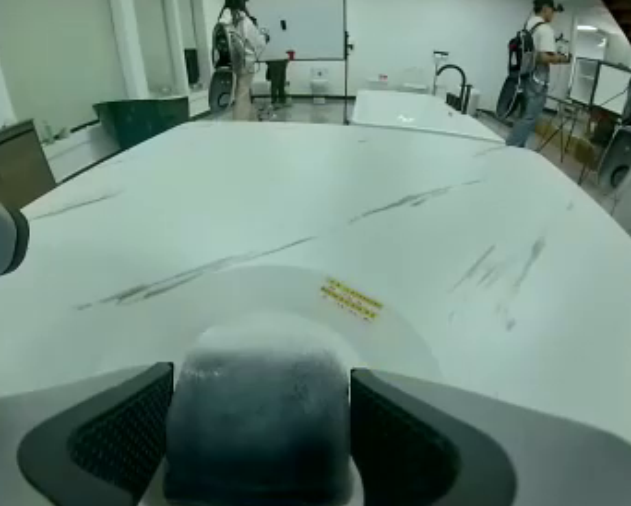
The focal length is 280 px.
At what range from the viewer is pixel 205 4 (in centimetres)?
324.2

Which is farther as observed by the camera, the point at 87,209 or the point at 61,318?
the point at 87,209

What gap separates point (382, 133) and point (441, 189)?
20.7cm

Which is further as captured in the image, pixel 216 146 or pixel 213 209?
pixel 216 146

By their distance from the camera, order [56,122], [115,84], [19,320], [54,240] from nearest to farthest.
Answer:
[19,320] < [54,240] < [56,122] < [115,84]

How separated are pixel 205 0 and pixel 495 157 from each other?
517.3cm

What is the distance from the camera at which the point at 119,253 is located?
7.31 inches

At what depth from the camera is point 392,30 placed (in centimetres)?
395.7

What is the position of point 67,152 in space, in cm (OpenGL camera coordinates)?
(-237.3, 96.5, -194.3)

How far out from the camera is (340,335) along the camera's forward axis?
0.474ft

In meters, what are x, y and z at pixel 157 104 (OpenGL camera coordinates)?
(-1.492, 1.447, -2.200)

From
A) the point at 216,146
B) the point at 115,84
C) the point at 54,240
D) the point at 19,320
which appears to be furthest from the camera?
the point at 115,84

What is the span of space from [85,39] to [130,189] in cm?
340.6

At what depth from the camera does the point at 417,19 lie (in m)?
3.761

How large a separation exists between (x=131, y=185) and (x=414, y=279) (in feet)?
1.023

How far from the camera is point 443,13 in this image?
3634mm

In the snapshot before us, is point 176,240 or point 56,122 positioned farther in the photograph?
point 56,122

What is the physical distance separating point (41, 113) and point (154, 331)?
314.6cm

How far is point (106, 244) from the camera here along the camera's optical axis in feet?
0.632

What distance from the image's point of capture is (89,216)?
222 mm

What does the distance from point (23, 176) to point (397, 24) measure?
5.487 meters

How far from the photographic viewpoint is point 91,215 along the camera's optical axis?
0.740 ft

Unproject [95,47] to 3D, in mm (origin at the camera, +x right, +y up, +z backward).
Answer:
(-2309, 2245, -1964)
